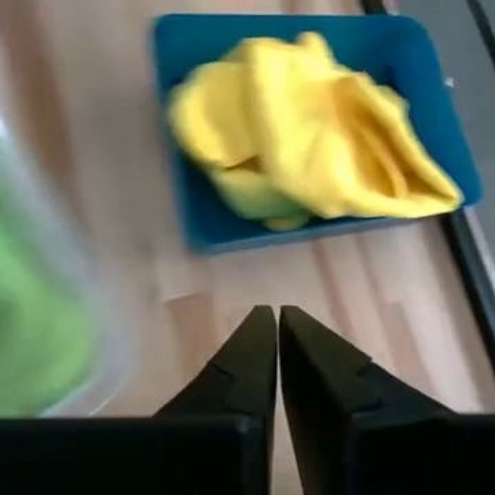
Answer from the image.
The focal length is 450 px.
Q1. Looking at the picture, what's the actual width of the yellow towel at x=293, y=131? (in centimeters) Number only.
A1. 15.2

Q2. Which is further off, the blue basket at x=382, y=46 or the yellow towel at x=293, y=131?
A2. blue basket

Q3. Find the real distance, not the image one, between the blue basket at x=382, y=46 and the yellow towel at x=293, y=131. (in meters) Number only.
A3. 0.177

